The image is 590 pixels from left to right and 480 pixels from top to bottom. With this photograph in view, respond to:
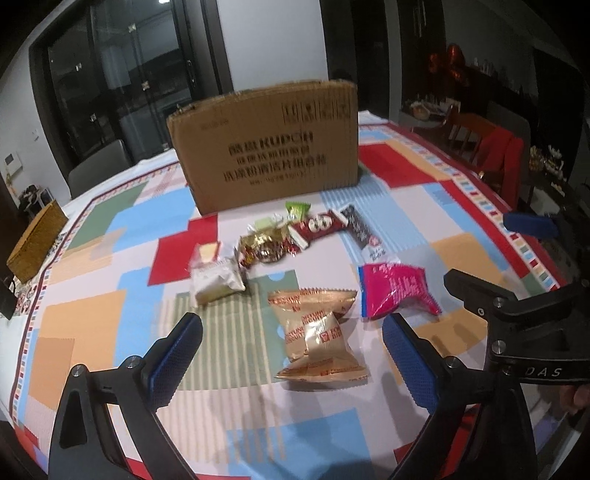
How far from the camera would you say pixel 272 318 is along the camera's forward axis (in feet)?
0.633

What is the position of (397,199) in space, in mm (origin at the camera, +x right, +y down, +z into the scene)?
(146, -71, 285)

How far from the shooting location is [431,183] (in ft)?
1.010

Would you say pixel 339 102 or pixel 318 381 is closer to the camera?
pixel 318 381

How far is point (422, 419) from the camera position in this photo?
0.112 meters

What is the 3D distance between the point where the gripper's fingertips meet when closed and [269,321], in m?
0.069

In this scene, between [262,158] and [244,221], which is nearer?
[262,158]

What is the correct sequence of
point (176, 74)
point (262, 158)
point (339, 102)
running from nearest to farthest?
point (339, 102), point (262, 158), point (176, 74)

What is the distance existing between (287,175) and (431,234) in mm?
195

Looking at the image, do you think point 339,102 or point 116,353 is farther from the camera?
point 339,102

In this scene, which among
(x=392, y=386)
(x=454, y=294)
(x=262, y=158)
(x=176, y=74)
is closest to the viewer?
(x=454, y=294)

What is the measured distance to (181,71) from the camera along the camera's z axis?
37.80 inches

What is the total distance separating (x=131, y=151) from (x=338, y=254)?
69.93 inches

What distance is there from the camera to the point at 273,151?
0.252 m

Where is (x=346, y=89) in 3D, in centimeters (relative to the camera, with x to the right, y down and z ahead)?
(6.1, -18.3, 20.5)

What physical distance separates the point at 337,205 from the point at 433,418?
27.0 centimetres

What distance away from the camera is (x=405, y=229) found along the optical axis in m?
0.246

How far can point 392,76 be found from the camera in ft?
5.955

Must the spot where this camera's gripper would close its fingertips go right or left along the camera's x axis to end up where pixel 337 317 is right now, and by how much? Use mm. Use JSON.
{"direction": "right", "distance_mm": 33}

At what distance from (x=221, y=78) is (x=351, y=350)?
145.5cm

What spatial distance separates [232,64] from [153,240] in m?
1.251

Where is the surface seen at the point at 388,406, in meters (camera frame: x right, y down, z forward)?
(0.070, 0.114, 0.127)

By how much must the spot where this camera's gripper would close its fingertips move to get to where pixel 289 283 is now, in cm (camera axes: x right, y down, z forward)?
(-0.3, -0.4, 8.6)

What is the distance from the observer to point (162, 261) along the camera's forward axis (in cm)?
25.8

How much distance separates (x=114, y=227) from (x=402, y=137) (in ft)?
2.199

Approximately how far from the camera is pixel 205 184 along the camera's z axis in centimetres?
26.8

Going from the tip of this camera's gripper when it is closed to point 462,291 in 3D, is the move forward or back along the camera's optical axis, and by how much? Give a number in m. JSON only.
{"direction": "back", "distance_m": 0.029}
